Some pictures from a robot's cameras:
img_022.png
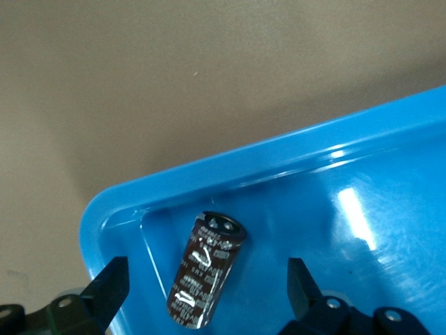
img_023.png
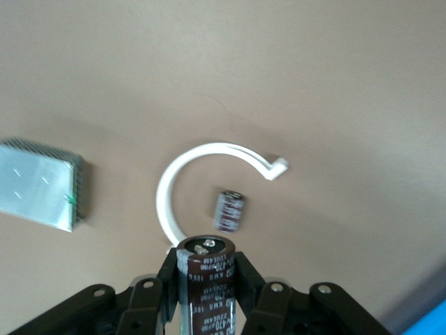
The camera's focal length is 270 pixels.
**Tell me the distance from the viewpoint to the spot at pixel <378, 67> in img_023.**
0.290 m

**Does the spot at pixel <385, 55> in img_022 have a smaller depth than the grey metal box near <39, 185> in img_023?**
Yes

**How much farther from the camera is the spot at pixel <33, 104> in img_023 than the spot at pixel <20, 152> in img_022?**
0.176 m

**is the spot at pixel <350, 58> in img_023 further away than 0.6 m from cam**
No

